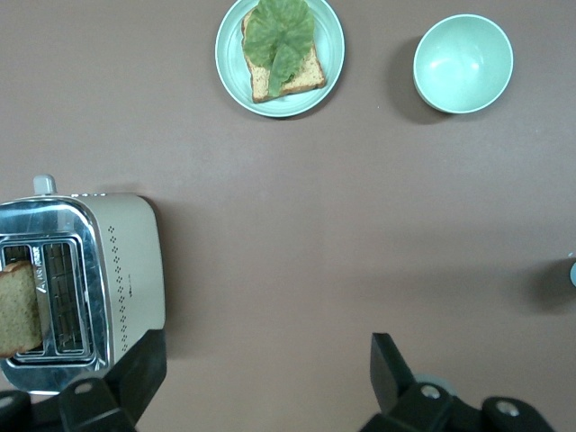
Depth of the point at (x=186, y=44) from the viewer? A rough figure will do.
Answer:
22 in
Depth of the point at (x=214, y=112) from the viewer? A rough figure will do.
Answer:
22 in
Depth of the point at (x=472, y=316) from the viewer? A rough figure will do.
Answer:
22 in
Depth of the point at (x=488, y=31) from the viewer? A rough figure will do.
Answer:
19 in
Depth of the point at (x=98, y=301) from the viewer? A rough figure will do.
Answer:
17 in
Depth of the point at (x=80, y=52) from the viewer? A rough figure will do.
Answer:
23 in
